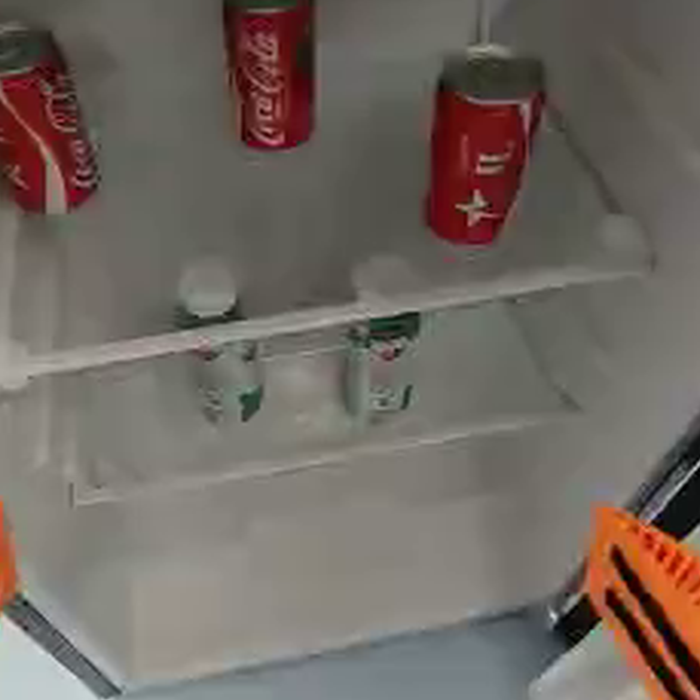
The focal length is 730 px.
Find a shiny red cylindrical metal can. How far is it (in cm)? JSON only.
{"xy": [493, 90], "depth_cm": 38.2}
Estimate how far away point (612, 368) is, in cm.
51.3
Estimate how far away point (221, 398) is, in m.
0.555
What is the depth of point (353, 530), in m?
0.743
